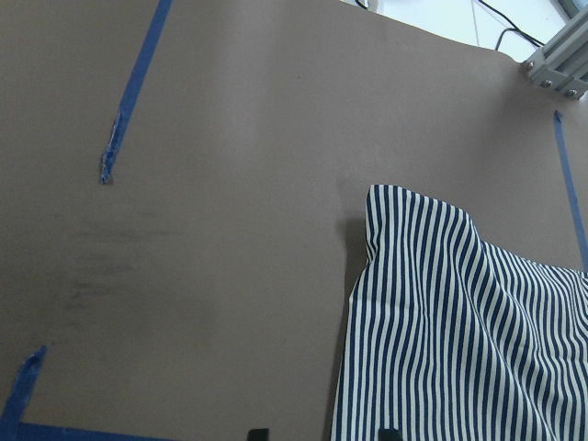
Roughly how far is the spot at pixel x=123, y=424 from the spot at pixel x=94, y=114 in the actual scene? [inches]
It's about 8 inches.
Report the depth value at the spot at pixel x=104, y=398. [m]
About 0.23 metres from the camera.
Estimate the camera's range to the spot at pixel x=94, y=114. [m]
It's about 0.29 metres away.
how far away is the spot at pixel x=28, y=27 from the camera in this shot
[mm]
The depth is 307 millimetres.
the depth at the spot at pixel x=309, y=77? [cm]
About 37 centimetres from the camera.
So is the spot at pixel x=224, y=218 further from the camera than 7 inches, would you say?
Yes
